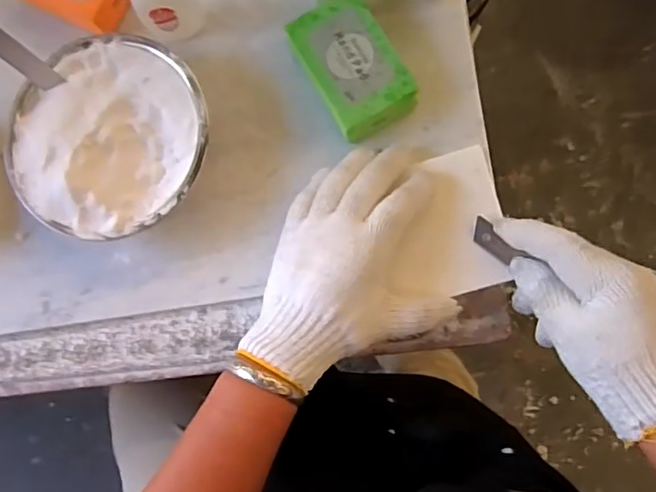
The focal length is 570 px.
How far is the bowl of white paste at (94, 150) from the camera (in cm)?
42.9
